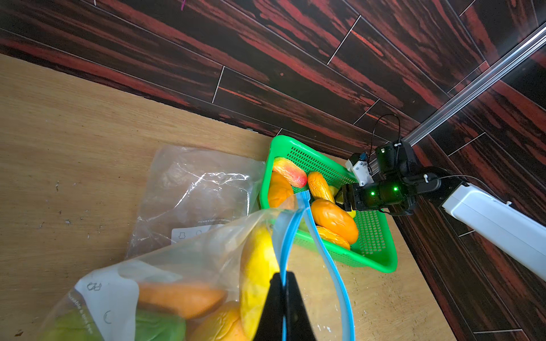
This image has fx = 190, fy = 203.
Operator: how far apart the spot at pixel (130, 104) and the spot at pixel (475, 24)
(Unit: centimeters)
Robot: It's about 85.2 centimeters.
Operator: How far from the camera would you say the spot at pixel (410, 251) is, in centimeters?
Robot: Approximately 71.6 centimeters.
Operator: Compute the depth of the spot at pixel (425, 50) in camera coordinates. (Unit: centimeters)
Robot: It's 50.3 centimeters away.
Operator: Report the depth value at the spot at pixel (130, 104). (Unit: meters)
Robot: That's 0.434 meters.
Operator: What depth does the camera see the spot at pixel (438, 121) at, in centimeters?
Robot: The spot at pixel (438, 121) sits about 70.4 centimeters away.
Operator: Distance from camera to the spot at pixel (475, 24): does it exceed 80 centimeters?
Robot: no
